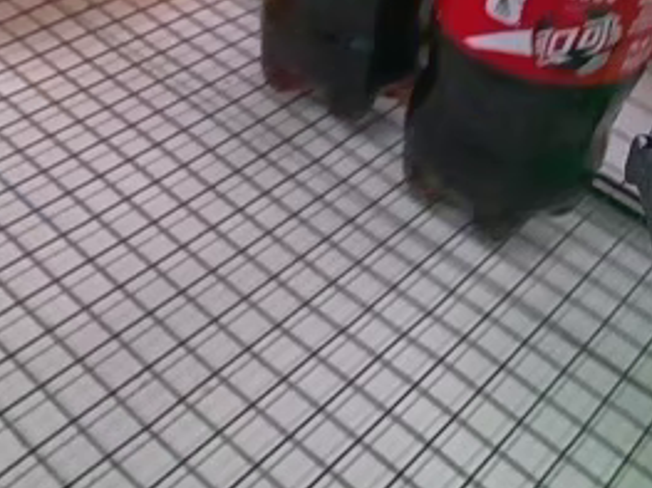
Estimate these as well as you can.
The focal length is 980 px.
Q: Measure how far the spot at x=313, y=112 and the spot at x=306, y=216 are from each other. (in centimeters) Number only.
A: 5.0
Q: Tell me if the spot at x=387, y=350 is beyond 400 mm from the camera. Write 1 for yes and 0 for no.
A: 0
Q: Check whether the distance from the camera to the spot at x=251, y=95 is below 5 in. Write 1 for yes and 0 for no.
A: 0
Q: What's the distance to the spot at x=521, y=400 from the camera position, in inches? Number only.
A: 10.6
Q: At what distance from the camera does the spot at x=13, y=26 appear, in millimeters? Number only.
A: 340
